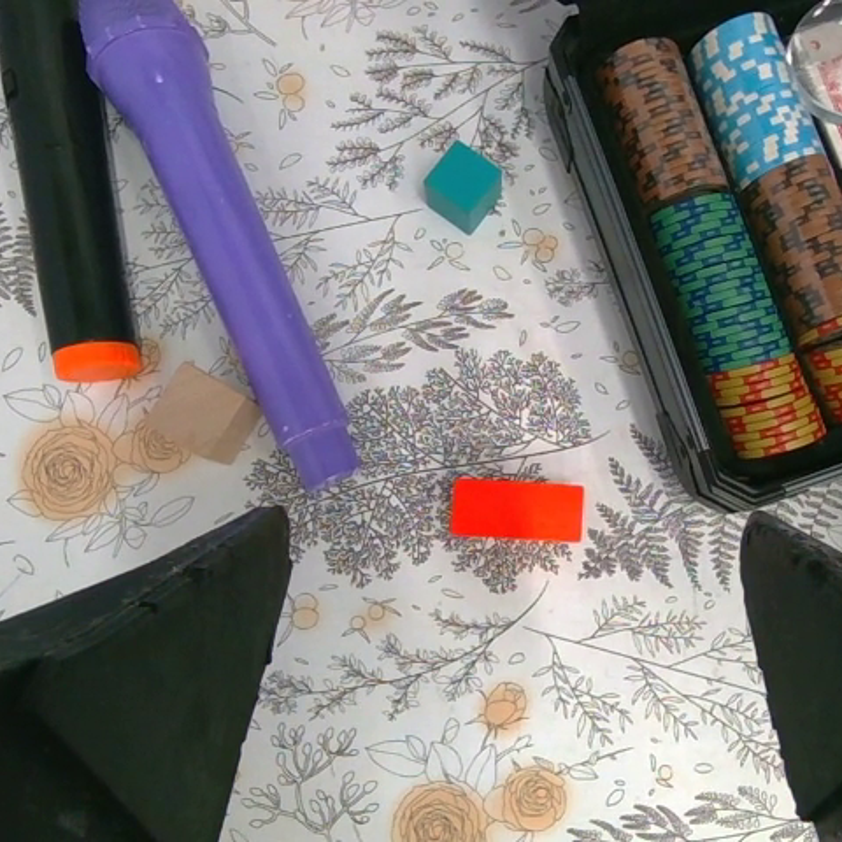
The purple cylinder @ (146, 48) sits 30.6 cm from the camera.
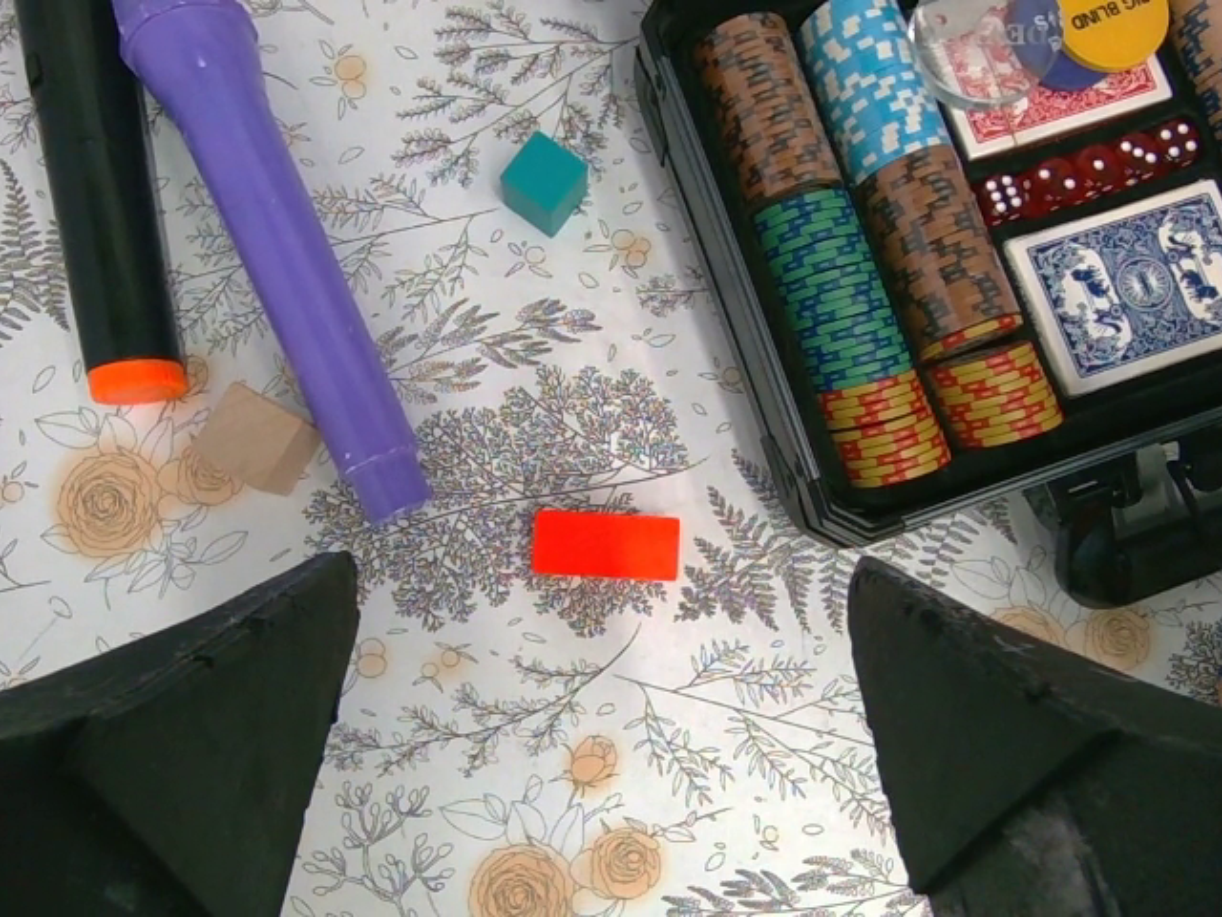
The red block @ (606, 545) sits 30.7 cm from the camera.
